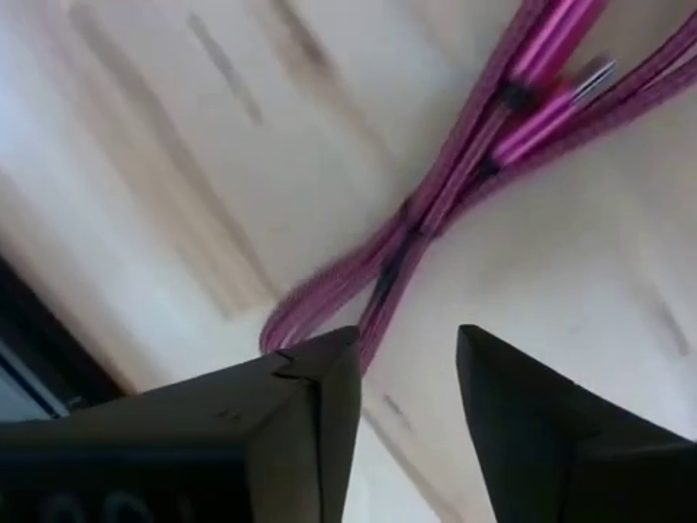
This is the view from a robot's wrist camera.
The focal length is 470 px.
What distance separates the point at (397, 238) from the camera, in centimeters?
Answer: ~11.5 centimeters
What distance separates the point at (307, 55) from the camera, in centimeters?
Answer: ~10.5 centimeters
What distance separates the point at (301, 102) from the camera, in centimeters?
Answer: ~11.0 centimeters
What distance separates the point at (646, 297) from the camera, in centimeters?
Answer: ~10.3 centimeters
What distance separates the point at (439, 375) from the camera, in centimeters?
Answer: ~13.3 centimeters
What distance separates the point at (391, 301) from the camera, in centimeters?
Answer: ~12.3 centimeters
